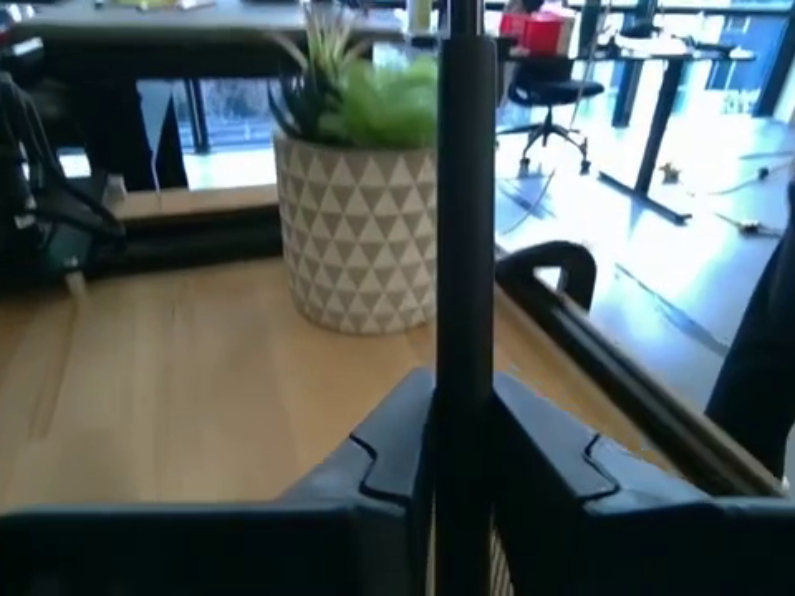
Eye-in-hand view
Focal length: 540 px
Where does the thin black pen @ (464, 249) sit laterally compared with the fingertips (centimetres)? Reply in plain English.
Best guess: 0.2 centimetres left.
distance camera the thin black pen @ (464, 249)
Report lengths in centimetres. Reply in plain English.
Close to 8.8 centimetres.
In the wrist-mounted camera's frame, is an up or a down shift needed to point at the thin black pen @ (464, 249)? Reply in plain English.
Shift up.
